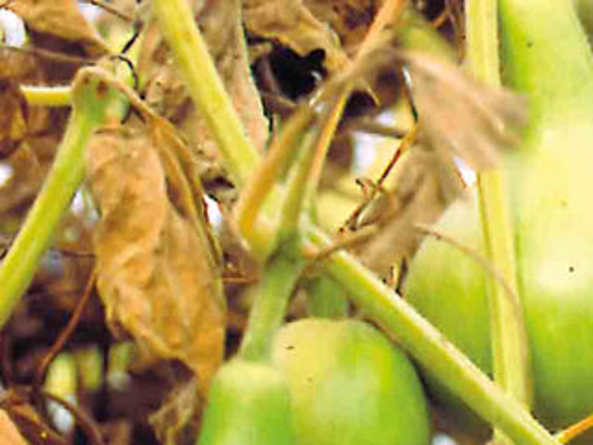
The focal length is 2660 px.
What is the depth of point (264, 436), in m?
1.115
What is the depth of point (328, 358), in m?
1.243
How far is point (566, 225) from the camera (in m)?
1.258
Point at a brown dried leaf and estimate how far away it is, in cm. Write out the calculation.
Pixel: (154, 251)
Opposite edges: (119, 127), (202, 386)
Apparent size = √((202 - 119)² + (386 - 127)²) = 272 px
True size ≈ 12.2 cm
Distance = focal length · true size / apparent size = 2660 · 12.2 / 272 = 119.3 cm
